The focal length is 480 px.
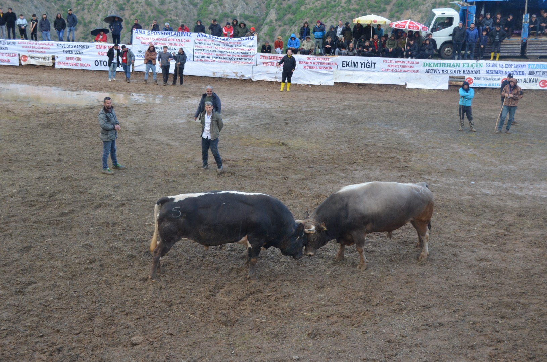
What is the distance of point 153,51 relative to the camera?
973 inches

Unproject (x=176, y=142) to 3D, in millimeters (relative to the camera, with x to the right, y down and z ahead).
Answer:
(-3036, -1207, 14922)

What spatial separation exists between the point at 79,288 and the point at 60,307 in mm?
518

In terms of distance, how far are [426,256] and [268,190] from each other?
4106mm

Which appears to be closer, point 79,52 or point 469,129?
point 469,129

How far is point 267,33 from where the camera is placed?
4822 cm

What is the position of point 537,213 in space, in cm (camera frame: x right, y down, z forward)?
(571, 71, 1038)

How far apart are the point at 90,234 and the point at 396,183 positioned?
18.4 ft

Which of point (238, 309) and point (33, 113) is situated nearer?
point (238, 309)

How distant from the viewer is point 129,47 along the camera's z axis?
1074 inches

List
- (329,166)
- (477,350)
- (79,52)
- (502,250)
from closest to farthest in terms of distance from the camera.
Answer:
(477,350) → (502,250) → (329,166) → (79,52)

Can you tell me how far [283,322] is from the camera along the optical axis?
6562 millimetres

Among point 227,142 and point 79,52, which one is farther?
point 79,52

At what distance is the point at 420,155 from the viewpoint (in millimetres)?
14477

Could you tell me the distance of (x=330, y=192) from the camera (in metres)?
11.2

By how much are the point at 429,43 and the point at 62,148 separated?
21.0 meters

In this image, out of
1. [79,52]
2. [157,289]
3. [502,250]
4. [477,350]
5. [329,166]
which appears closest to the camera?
[477,350]

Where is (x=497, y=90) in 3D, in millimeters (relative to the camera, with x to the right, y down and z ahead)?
(12066, -4872, 25812)

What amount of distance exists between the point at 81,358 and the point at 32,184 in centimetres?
644

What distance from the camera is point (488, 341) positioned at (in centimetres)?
616

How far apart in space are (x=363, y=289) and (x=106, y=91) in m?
18.2

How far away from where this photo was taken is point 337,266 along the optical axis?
26.8 ft

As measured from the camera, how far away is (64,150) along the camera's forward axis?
1351cm
